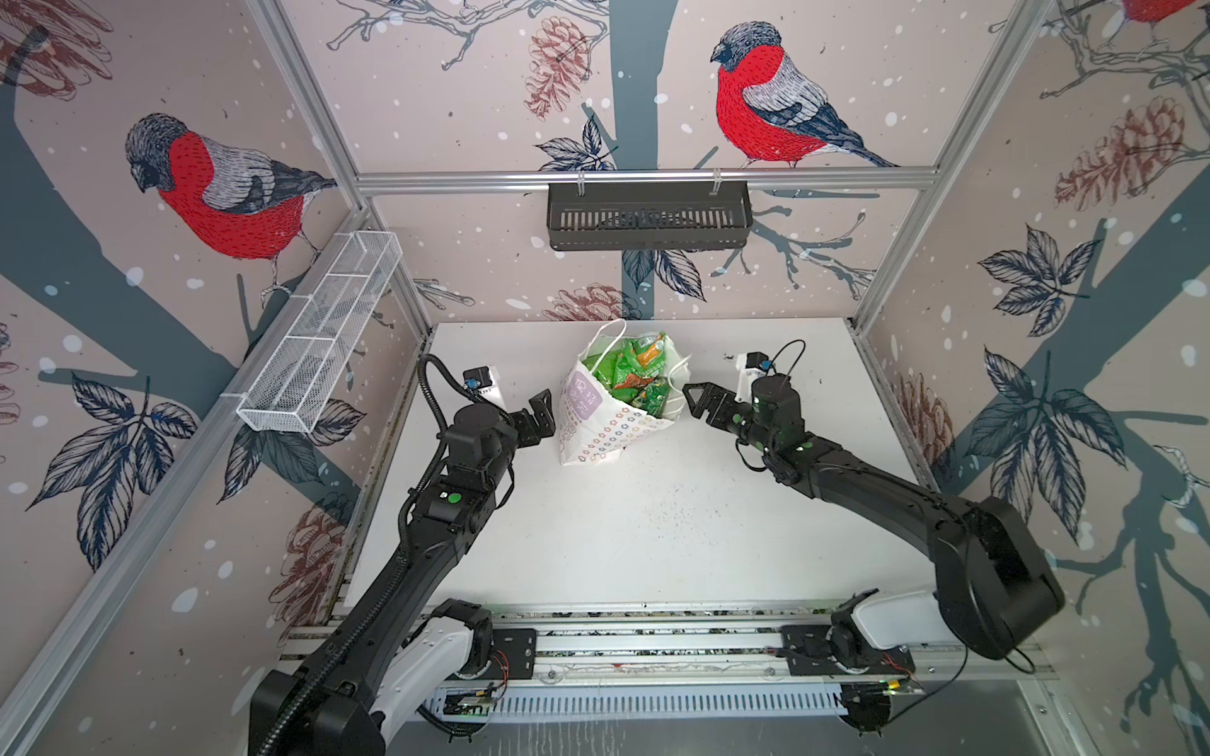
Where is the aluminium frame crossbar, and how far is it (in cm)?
(372, 181), 93.5 cm
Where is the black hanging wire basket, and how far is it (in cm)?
(612, 217), 107.6 cm
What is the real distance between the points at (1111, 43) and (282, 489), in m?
1.40
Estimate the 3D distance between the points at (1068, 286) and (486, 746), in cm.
108.5
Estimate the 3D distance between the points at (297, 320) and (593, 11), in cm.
70.2
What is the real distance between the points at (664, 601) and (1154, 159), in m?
0.91
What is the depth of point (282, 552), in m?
0.77
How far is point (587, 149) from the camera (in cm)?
92.8
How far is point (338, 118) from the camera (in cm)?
86.2
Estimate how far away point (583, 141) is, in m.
0.92
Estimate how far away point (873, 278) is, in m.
1.16
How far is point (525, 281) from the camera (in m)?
1.17
